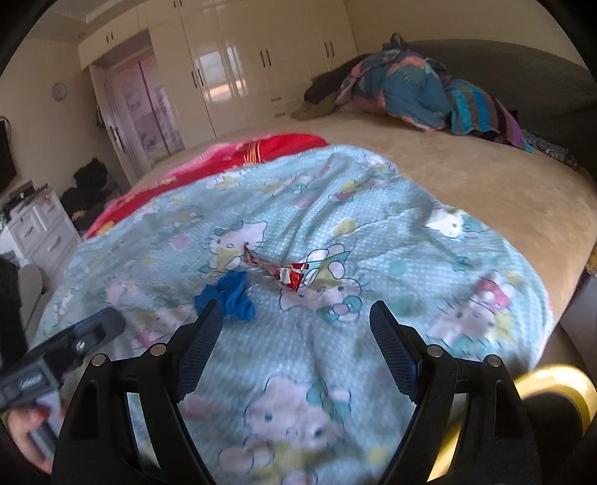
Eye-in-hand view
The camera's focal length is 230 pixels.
In this image, which is closer: the point at (313, 150) or the point at (200, 266)?
=> It's the point at (200, 266).
Tell me: the point at (234, 210) or the point at (132, 273), which is nearer the camera?
=> Should be the point at (132, 273).
Which is the more faraway one, the point at (341, 65) or the point at (155, 159)?
=> That's the point at (155, 159).
distance camera the point at (159, 354)
Round it.
=> Around 7 cm.
Let me check the distance from the point at (200, 266) to the point at (341, 65). Round it.
=> Just about 152 cm.
